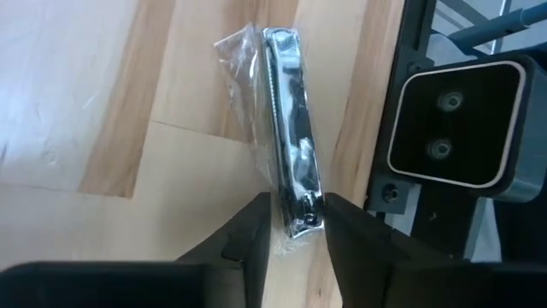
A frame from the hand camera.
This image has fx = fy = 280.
For the jaws to reach the wrapped clipper at (289, 171), they need to travel 1 centimeter to the left, 2 centimeters up and 1 centimeter back.
